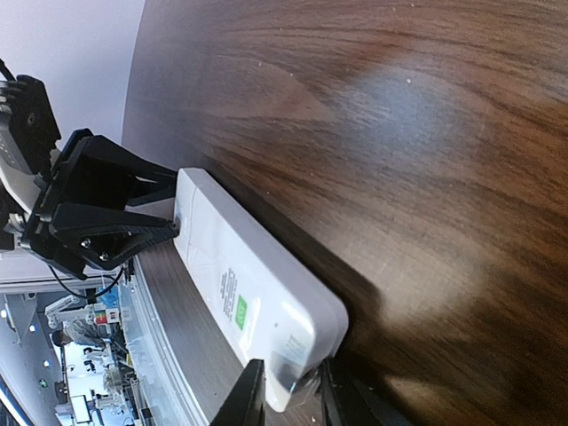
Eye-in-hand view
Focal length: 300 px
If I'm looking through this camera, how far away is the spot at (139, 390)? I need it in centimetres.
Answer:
70.2 cm from the camera.
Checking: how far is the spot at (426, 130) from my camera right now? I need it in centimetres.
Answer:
Around 6.9 cm.
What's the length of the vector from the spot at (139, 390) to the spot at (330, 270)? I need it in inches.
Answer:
Somewhere around 35.7 in.
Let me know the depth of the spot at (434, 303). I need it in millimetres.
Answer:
The camera is 69 mm from the spot at (434, 303).
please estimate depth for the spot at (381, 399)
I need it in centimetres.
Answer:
8.1 cm from the camera.
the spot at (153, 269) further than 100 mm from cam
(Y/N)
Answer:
Y
